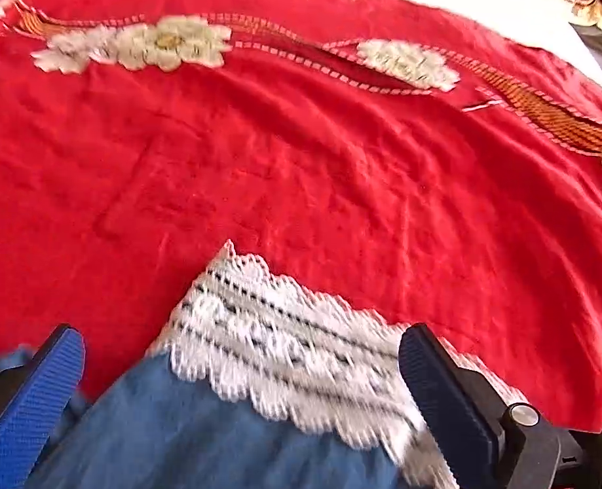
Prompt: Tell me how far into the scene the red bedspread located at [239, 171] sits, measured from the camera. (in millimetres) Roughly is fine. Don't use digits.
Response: Two hundred forty-one millimetres

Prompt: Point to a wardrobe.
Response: Can't see any wardrobe

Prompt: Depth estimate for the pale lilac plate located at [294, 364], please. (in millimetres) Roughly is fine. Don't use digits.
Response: Not found

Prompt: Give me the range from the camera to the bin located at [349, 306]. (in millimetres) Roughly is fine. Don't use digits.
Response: No bin in this image

